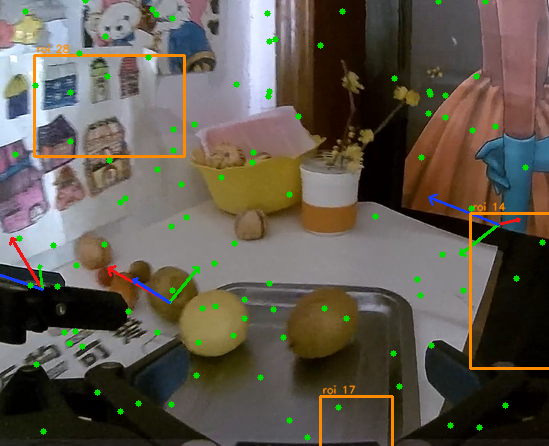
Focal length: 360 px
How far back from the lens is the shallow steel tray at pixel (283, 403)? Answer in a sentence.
Measured from the camera, the shallow steel tray at pixel (283, 403) is 24.5 cm away.
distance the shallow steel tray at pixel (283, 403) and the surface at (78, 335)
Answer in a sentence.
The straight-line distance between the shallow steel tray at pixel (283, 403) and the surface at (78, 335) is 22.5 cm.
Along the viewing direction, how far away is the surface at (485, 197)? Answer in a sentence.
From the lens, the surface at (485, 197) is about 71.1 cm away.
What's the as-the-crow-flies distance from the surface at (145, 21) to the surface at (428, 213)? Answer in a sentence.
The surface at (145, 21) and the surface at (428, 213) are 70.4 cm apart.
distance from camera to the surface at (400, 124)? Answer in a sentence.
By my estimate, the surface at (400, 124) is 75.6 cm from the camera.
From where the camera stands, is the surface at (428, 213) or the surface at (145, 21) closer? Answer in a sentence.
Between the surface at (428, 213) and the surface at (145, 21), the one that comes first in depth is the surface at (145, 21).
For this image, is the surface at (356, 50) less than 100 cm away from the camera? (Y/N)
Y.
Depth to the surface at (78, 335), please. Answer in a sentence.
The range from the camera to the surface at (78, 335) is 32.5 cm.
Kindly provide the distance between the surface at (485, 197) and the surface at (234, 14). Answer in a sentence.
The real-world distance between the surface at (485, 197) and the surface at (234, 14) is approximately 64.0 cm.
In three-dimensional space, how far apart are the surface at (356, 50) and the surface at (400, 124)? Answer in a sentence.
The distance of the surface at (356, 50) from the surface at (400, 124) is about 19.0 cm.
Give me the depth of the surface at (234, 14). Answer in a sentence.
Along the camera's viewing axis, the surface at (234, 14) is 60.0 cm out.
